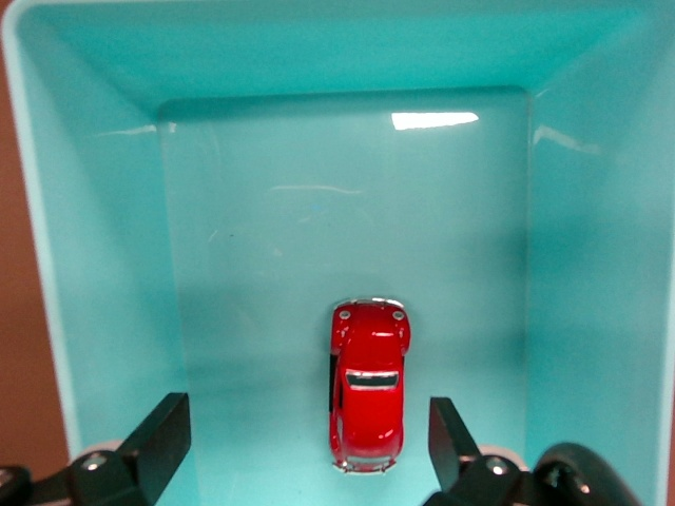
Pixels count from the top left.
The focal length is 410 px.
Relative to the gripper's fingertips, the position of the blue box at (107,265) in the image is higher.
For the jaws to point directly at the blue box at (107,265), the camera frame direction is up.
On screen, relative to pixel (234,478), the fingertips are higher.
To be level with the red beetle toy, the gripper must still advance 57 mm.
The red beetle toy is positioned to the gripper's right.
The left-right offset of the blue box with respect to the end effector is 92 mm to the left.
